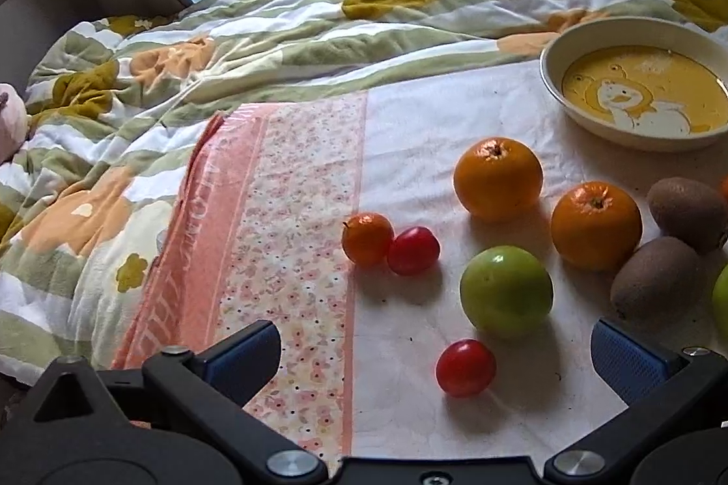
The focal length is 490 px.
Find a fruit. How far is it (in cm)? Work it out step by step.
Location: (597, 224)
Opposite edges: (575, 266), (616, 186)
Apparent span = √((616 − 575)² + (266 − 186)²) = 90 px
True span ≈ 5.6 cm
Depth = focal length × true span / apparent span = 490 × 5.6 / 90 = 30.5 cm
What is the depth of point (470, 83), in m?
0.463
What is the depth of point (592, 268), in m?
0.288
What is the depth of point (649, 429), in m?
0.069
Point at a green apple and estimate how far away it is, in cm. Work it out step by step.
Location: (506, 289)
Opposite edges: (506, 245), (506, 338)
Apparent span = 338 − 245 = 93 px
True span ≈ 5.2 cm
Depth = focal length × true span / apparent span = 490 × 5.2 / 93 = 27.4 cm
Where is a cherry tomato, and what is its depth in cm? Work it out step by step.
Location: (467, 368)
Opposite edges: (443, 390), (487, 347)
Apparent span = √((487 − 443)² + (390 − 347)²) = 62 px
True span ≈ 3.3 cm
Depth = focal length × true span / apparent span = 490 × 3.3 / 62 = 26.1 cm
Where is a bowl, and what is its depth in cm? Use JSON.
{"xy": [582, 39], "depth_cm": 44.7}
